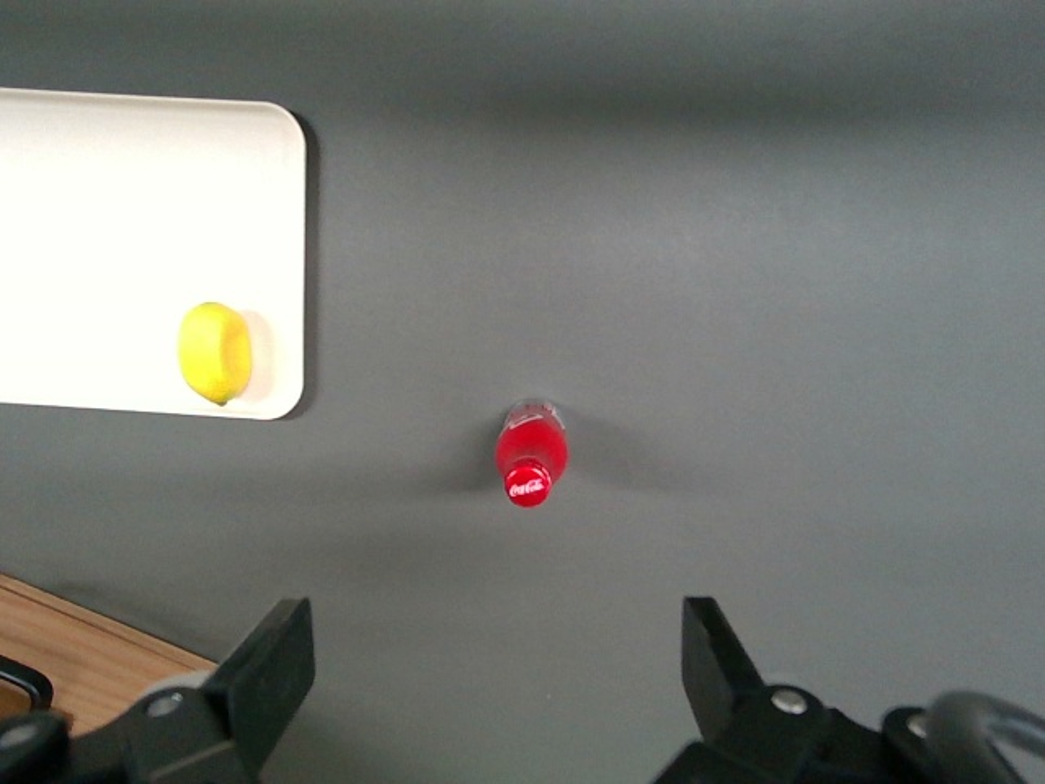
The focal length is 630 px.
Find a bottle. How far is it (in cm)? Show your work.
Position in the image: (534, 448)
Edge pixels: (495, 454), (567, 454)
Size in the image = 567 - 495 = 72 px
Actual size ≈ 5.2 cm
Distance from the camera = focal length * actual size / size in the image = 630 * 5.2 / 72 = 45.5 cm
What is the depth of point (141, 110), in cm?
52.4
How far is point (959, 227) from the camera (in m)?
0.53
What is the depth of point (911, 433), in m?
0.55
